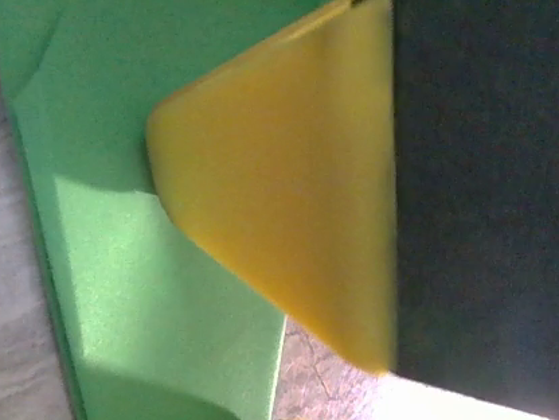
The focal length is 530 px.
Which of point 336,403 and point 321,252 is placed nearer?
point 321,252

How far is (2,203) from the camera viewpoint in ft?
0.20

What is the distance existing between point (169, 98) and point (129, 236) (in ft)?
0.06

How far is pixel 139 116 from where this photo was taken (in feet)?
0.24

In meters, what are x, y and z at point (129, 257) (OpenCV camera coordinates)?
(-0.021, 0.007, 0.072)

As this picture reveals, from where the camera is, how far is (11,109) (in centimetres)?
6.2

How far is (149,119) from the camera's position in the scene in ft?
0.23

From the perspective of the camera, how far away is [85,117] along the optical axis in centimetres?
6.7

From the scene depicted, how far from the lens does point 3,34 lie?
61 millimetres

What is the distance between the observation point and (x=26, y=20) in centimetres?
6.2

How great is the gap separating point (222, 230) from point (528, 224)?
0.03 metres

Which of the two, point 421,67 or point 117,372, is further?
point 117,372

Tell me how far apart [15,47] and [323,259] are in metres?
0.04

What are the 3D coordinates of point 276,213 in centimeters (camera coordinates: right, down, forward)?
(0.0, 0.0, 5.6)

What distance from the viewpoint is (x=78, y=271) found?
67 millimetres

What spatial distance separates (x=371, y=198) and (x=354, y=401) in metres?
0.08

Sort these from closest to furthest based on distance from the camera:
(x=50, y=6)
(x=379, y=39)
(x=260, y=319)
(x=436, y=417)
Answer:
(x=379, y=39) < (x=50, y=6) < (x=260, y=319) < (x=436, y=417)

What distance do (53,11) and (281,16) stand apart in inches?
1.49

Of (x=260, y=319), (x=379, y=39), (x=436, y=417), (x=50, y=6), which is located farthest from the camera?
(x=436, y=417)

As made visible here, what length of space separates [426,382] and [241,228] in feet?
0.09

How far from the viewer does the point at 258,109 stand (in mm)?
53

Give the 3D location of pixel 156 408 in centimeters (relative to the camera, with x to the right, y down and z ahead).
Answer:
(-1.8, 2.9, 7.6)

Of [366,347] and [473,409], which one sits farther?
[473,409]
